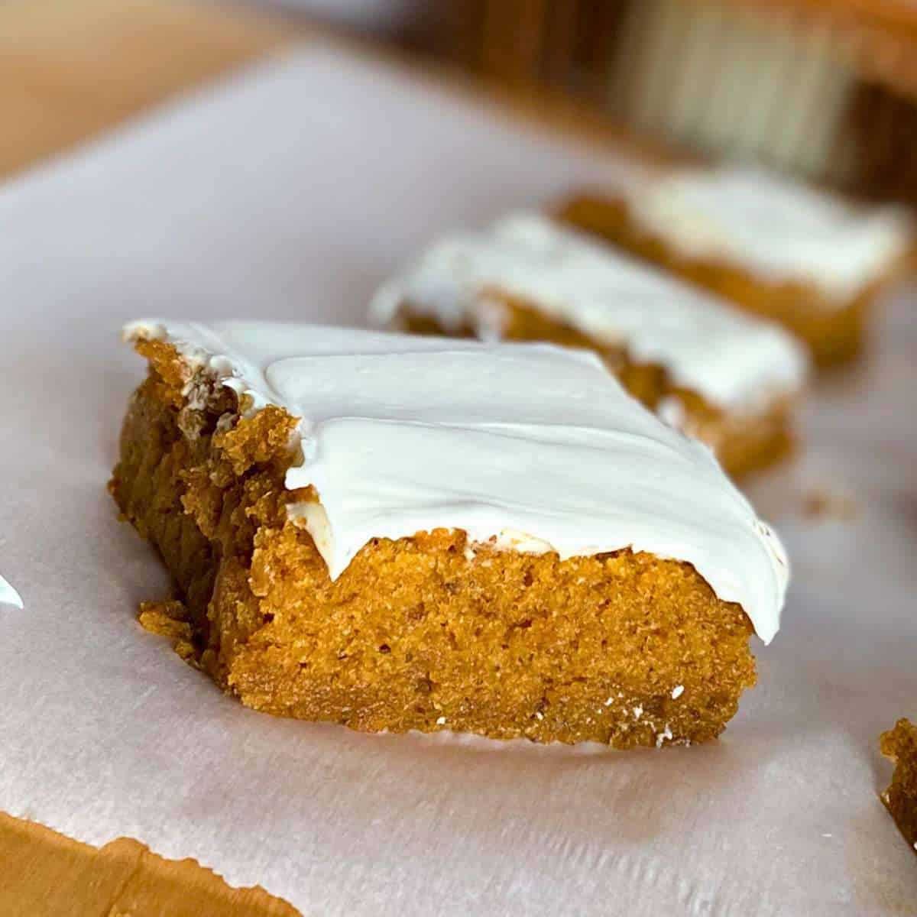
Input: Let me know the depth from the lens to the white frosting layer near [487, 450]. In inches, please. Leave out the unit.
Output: 7.8
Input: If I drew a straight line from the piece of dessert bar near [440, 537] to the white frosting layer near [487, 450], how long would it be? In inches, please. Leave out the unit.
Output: 0.4
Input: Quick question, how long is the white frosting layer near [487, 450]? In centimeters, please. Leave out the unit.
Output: 7.1
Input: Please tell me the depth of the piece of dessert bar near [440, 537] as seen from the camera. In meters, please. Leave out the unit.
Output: 0.194
